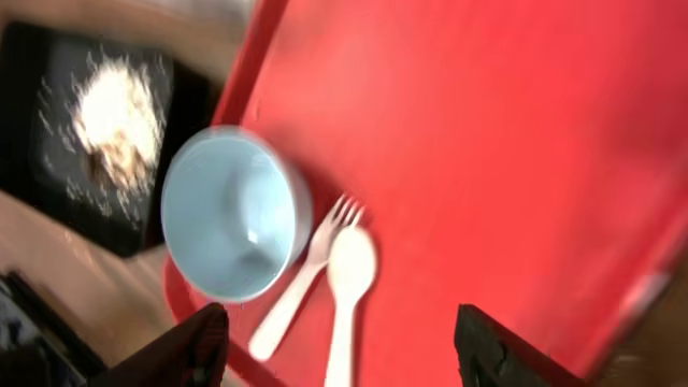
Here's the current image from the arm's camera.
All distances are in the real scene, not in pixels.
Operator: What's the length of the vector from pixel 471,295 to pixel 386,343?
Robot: 7.2 centimeters.
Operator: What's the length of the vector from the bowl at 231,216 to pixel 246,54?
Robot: 13.3 centimeters.
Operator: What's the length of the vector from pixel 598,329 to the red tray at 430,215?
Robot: 11.3 centimeters.
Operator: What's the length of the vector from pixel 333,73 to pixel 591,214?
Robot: 19.2 centimeters.
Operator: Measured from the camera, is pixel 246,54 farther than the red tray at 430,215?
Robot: Yes.
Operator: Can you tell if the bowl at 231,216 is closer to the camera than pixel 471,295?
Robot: No.
